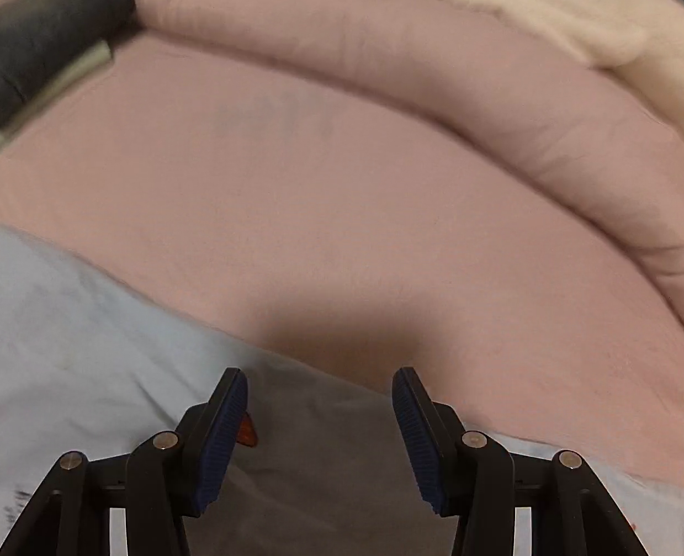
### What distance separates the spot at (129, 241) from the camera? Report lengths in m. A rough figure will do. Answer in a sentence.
The spot at (129, 241) appears at a camera distance of 0.14 m.

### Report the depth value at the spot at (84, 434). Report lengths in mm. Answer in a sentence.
Measured from the camera, the spot at (84, 434) is 96 mm away.

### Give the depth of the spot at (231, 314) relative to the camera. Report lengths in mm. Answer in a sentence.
Looking through the camera, the spot at (231, 314) is about 128 mm away.

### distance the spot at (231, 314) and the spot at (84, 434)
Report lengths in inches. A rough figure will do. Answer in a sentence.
Between the spot at (231, 314) and the spot at (84, 434), the distance is 3 in.

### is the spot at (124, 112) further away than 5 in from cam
Yes

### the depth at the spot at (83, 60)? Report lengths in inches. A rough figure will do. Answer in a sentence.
Looking through the camera, the spot at (83, 60) is about 8 in away.

